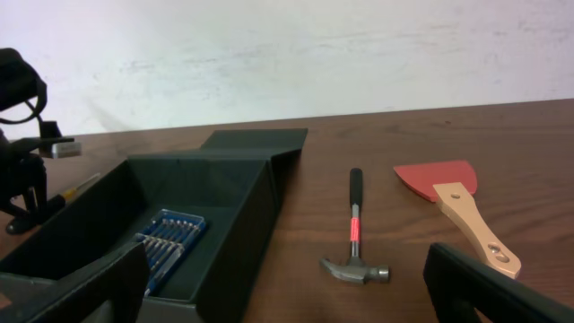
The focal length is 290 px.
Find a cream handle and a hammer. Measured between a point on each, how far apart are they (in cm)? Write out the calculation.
Cream handle: at (457, 205), depth ~ 31.5 cm
Hammer: at (355, 273), depth ~ 26.8 cm
Gap in the image plane ~ 13.5 cm
Depth gap = 31.5 - 26.8 = 4.7 cm
Total distance = sqrt(gap in the image plane**2 + depth gap**2) = sqrt(13.5**2 + 4.7**2) = 14.3 cm
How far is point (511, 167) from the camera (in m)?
0.386
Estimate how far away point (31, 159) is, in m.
0.369
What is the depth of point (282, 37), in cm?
53.6
